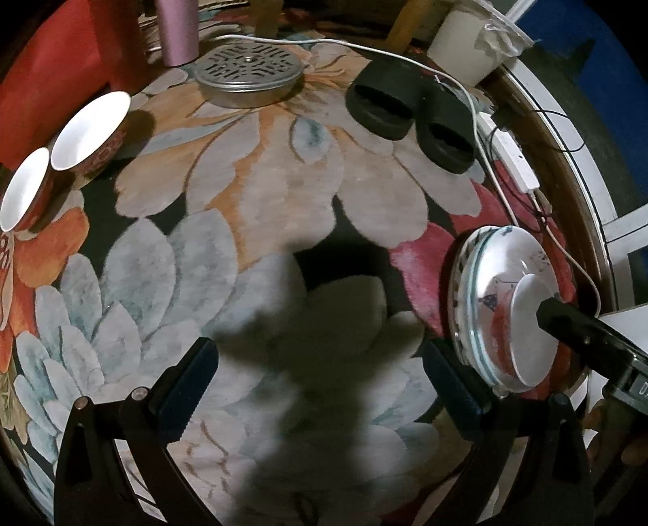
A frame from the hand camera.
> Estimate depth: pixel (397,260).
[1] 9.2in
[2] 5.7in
1
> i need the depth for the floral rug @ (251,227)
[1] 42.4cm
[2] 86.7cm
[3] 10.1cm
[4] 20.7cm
4
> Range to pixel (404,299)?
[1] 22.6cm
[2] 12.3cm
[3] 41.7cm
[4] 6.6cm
1
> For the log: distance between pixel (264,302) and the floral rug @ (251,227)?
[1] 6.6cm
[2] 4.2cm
1
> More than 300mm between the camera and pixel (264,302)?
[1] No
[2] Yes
1
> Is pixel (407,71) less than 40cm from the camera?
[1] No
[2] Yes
2
